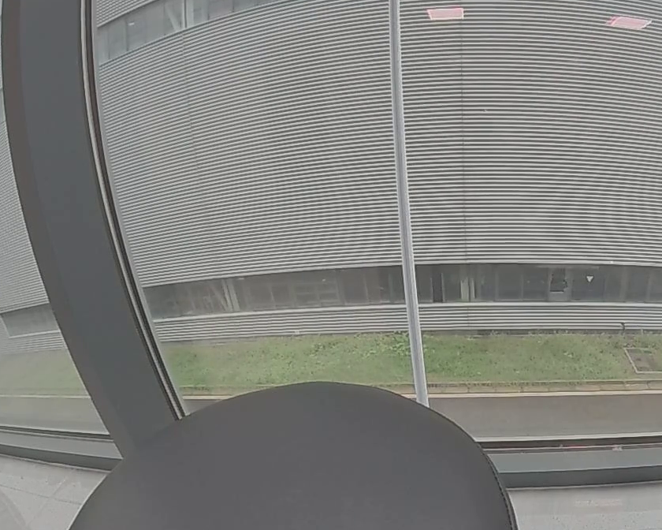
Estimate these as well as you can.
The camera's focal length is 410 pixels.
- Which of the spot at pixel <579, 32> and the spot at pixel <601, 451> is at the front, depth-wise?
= spot at pixel <579, 32>
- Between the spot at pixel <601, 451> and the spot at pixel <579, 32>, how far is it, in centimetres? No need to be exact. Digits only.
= 76
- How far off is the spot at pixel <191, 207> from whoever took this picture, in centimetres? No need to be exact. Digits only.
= 76
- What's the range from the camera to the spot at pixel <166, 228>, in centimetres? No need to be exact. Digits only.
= 79
